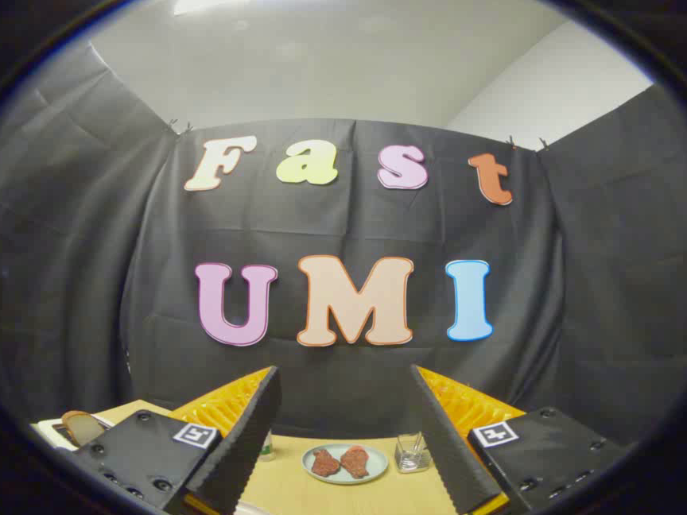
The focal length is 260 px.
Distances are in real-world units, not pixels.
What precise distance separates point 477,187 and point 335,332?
2.676 ft

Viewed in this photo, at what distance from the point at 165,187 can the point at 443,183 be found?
116.0 centimetres

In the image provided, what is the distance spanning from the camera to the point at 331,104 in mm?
1885

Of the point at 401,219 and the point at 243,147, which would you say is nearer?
the point at 401,219

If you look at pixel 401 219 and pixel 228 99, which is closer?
pixel 401 219

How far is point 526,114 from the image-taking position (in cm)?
103.3

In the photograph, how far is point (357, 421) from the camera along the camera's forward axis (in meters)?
0.67

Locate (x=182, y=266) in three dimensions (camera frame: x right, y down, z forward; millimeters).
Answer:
(-583, 31, 816)

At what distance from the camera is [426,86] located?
1.61 meters

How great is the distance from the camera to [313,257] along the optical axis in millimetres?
809

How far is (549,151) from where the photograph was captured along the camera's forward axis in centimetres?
86.2

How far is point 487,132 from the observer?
58.03 inches

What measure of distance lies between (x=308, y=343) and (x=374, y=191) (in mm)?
617

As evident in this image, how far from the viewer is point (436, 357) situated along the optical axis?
0.73m

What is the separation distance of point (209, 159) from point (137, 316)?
2.619ft

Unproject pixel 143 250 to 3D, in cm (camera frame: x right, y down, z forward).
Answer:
(-80.7, -4.3, 82.5)
